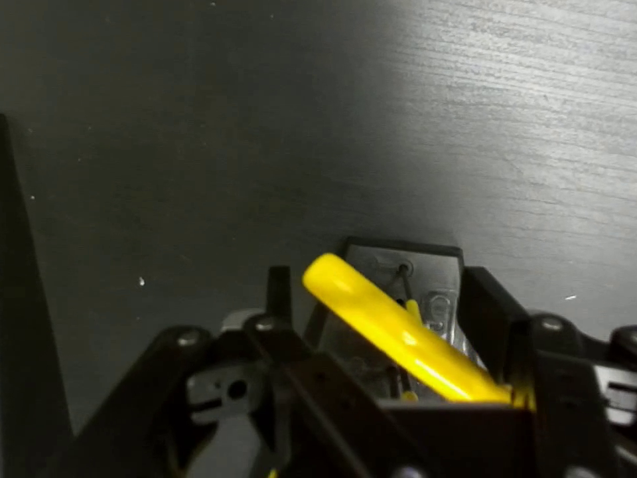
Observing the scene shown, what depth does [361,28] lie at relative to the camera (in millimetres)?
230

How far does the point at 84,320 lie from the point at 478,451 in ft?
0.768

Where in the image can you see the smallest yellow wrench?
[386,323]

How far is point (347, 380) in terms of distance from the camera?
0.095m

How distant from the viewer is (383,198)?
0.794ft

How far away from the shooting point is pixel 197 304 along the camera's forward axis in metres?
0.256

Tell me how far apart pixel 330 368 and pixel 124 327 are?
197mm

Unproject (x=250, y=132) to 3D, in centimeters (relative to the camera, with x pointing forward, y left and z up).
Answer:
(24.1, 3.4, 5.3)

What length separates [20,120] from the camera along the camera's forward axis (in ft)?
0.808

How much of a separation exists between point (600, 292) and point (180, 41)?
237mm

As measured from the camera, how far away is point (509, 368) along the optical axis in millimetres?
136

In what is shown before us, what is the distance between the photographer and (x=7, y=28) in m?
0.239

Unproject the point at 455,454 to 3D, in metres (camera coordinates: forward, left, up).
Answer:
(0.086, -0.023, -0.037)

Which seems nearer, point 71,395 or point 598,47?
point 598,47

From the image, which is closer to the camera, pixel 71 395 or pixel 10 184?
pixel 10 184

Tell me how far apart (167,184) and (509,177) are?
6.63 inches

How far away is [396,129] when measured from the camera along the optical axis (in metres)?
0.237

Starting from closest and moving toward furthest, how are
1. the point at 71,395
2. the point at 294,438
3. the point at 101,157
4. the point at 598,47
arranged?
the point at 294,438 → the point at 598,47 → the point at 101,157 → the point at 71,395
